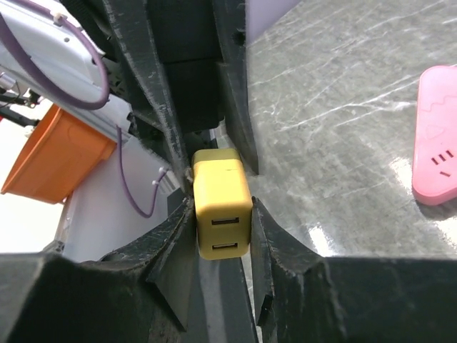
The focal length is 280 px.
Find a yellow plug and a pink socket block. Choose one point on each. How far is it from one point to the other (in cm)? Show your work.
Yellow plug: at (221, 189), depth ~ 12.8 cm
Pink socket block: at (435, 146), depth ~ 25.2 cm
Difference across the image ~ 19.1 cm
Depth difference = 25.2 - 12.8 = 12.4 cm
Total distance = sqrt(difference across the image**2 + depth difference**2) = sqrt(19.1**2 + 12.4**2) = 22.8 cm
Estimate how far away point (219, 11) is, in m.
0.160
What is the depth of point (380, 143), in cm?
32.7
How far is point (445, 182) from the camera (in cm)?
23.9
